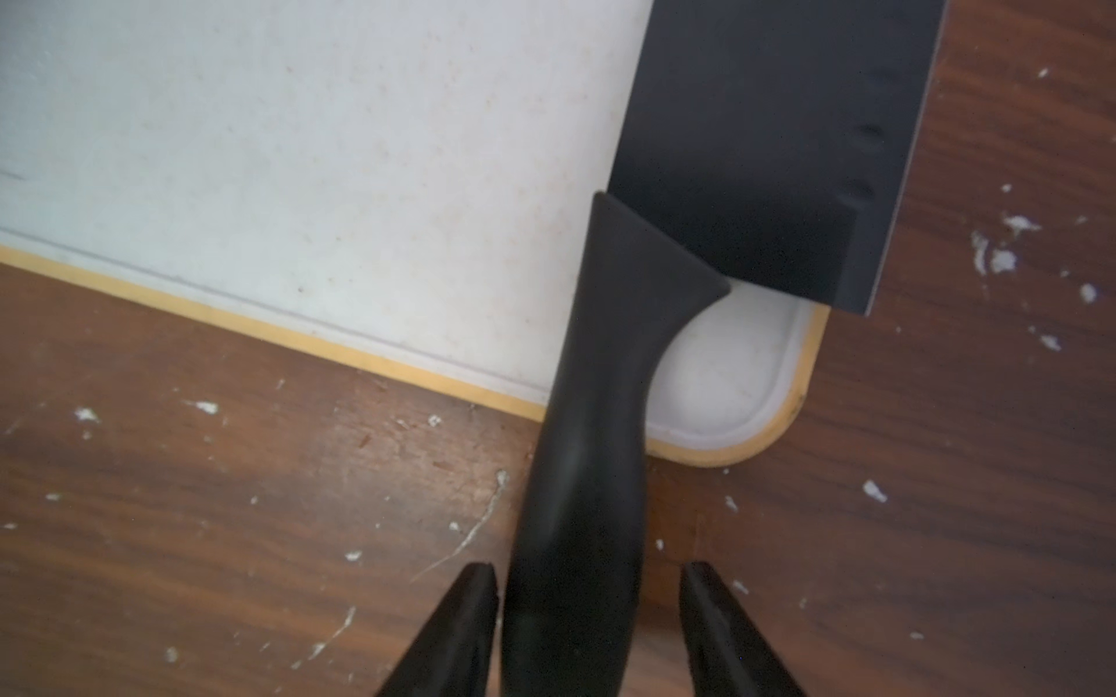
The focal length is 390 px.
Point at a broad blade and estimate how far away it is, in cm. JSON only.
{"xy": [780, 90], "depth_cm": 9.1}
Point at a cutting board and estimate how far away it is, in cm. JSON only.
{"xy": [323, 178], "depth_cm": 10.3}
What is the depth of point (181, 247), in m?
0.105
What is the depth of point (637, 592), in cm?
9.0
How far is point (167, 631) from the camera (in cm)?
11.3
